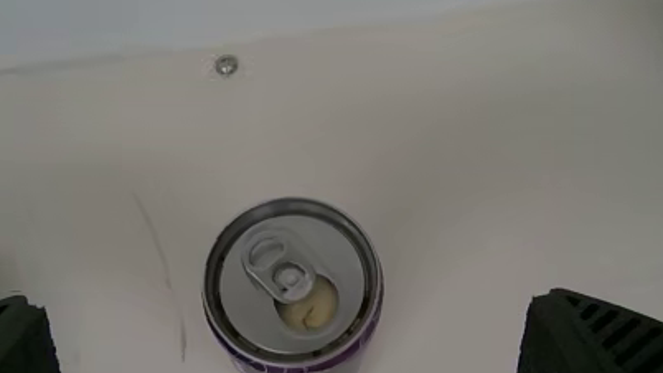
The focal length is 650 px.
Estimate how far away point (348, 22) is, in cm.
40.2
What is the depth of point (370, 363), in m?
0.338
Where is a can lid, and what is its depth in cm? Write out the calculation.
Pixel: (291, 283)
Opposite edges: (218, 284), (365, 284)
Span in pixels = 365 − 218 = 147 px
True span ≈ 4.5 cm
Distance = focal length × true span ÷ span in pixels = 650 × 4.5 ÷ 147 = 19.9 cm
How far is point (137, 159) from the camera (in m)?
0.372
